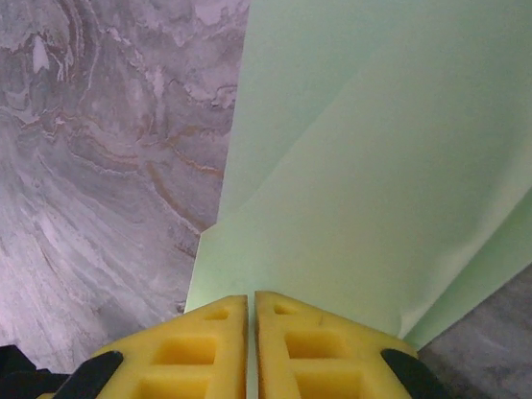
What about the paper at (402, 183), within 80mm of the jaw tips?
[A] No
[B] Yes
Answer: B
